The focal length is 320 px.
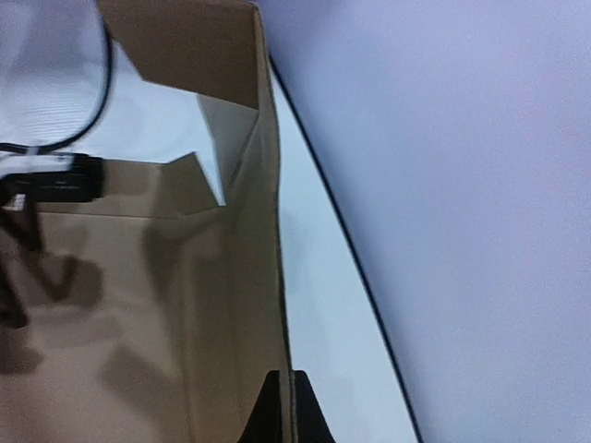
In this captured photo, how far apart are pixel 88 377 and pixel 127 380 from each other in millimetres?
38

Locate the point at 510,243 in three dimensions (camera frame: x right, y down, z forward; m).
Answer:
(0.303, 0.029, 0.356)

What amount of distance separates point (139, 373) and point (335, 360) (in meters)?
0.27

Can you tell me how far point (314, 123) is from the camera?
572 millimetres

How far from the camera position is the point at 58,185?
16.4 centimetres

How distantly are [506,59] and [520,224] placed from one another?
0.725 ft

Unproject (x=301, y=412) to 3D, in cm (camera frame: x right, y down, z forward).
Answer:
(0.3, 4.6, 6.8)

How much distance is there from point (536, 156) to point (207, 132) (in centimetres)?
44.5

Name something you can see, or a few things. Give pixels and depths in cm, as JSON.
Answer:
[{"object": "raised panel", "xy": [185, 305], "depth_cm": 28.4}]

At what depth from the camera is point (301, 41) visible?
0.55m

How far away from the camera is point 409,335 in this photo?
0.50m

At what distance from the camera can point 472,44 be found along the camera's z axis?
33.6cm

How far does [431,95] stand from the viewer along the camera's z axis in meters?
0.40

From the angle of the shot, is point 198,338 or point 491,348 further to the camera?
point 491,348

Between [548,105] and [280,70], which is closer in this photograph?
[548,105]

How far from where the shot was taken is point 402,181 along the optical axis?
1.533ft

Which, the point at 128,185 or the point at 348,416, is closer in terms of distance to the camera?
the point at 128,185

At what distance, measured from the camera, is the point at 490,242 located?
0.38 meters
